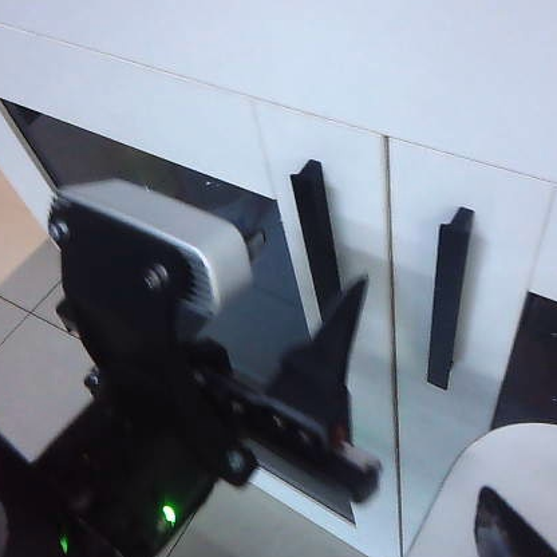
1. Tell me the gap between the fingertips and the handle seen at 453,240. I need it in millimeters.
Estimated at 188 millimeters.
